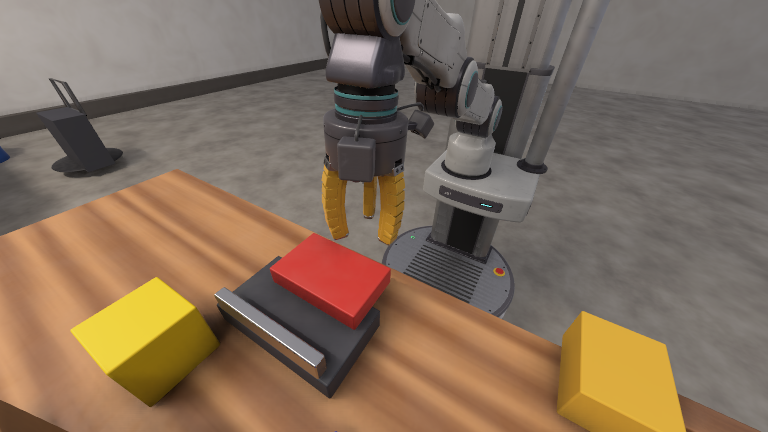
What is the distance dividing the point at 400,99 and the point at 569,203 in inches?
118.25

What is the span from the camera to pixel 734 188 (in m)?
2.301

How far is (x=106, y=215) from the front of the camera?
47.1cm

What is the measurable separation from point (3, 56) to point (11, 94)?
1.133ft

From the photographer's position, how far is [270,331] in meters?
0.254

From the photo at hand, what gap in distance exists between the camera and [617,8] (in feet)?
14.661

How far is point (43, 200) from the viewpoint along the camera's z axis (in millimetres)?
1937

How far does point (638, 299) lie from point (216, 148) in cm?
337.8

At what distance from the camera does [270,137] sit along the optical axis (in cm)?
293.6

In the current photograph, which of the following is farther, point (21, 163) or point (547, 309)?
point (21, 163)

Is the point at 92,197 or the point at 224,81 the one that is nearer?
the point at 92,197

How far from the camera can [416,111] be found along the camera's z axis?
1.087ft

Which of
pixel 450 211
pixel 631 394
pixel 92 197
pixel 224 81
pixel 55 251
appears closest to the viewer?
pixel 631 394

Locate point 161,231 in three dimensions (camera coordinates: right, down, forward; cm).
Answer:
(-35.8, 2.5, 44.2)

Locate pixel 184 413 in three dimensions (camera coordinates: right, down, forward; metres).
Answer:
(-0.180, 0.179, 0.248)

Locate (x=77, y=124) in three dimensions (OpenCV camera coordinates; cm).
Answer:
(-224.4, -67.0, 200.9)

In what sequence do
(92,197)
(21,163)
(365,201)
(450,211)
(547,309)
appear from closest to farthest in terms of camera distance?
1. (365,201)
2. (450,211)
3. (547,309)
4. (92,197)
5. (21,163)

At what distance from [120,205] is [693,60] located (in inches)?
277.17

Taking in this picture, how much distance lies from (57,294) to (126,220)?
0.151m

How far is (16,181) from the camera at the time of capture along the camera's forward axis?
83.68 inches

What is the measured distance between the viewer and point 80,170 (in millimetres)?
2133

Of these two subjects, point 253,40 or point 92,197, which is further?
point 253,40

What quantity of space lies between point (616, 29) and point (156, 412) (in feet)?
22.383
